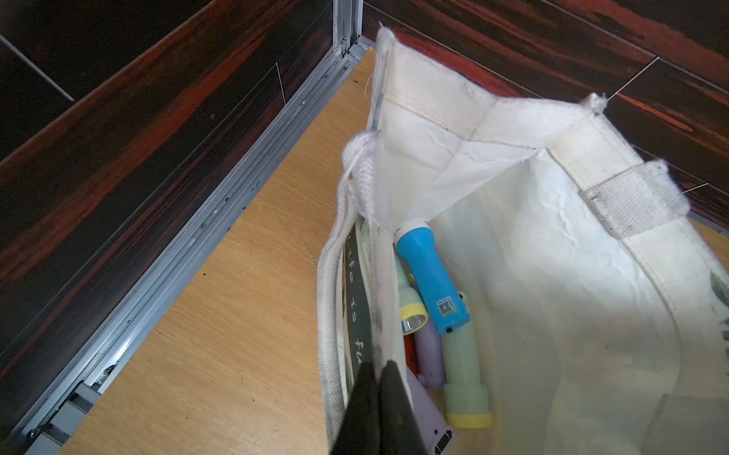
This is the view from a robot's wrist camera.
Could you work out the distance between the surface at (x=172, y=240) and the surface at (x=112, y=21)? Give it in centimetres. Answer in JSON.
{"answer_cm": 25.1}
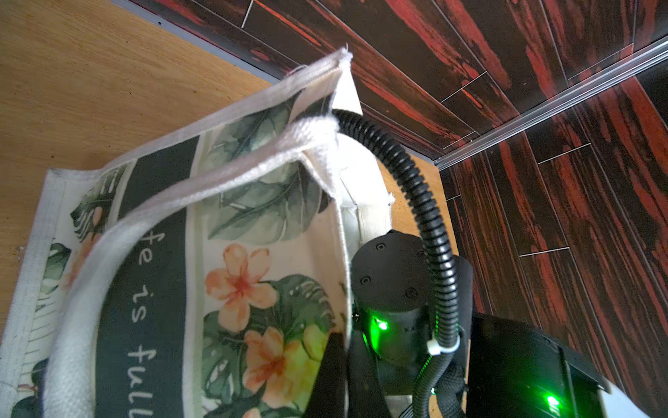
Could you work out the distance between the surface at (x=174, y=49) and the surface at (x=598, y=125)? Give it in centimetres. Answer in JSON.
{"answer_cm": 91.2}
